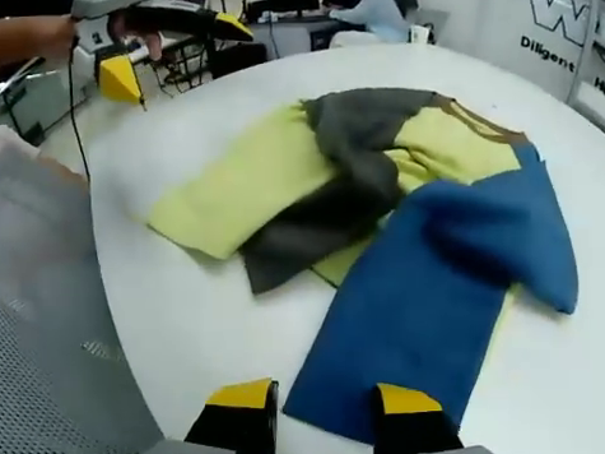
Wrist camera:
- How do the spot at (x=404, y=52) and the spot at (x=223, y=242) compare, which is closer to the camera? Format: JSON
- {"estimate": "spot at (x=223, y=242)"}
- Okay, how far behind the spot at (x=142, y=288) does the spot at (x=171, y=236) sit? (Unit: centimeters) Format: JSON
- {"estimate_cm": 2.9}
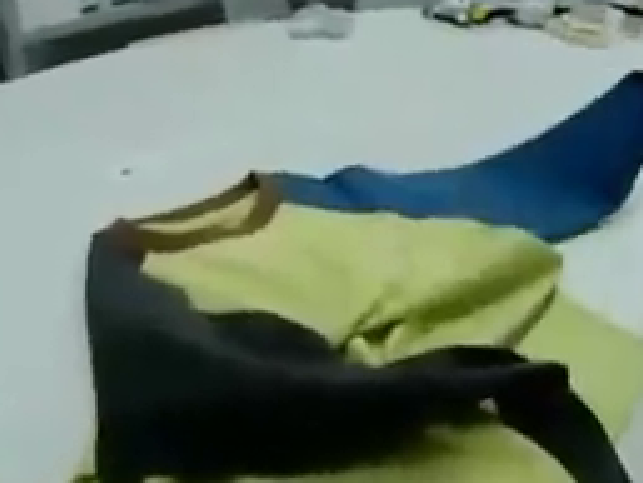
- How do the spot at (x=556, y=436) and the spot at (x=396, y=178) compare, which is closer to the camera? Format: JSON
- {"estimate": "spot at (x=556, y=436)"}
